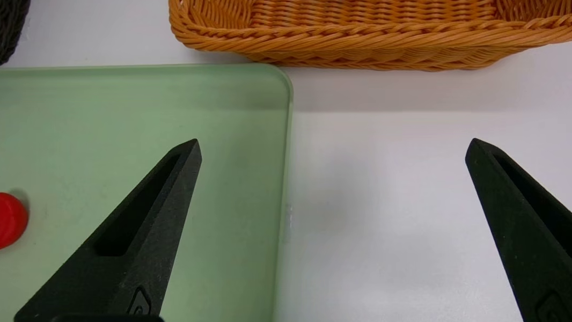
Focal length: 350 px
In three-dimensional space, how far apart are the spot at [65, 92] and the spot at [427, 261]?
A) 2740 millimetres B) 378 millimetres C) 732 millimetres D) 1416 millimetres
B
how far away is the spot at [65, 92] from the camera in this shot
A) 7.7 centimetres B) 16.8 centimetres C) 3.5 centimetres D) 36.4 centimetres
D
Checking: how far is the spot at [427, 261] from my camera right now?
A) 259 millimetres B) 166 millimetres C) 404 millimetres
A
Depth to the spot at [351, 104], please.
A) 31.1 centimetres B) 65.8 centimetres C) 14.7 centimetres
A
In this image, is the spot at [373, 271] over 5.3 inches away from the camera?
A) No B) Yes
B
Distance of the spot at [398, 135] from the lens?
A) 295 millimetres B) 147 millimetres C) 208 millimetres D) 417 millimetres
A
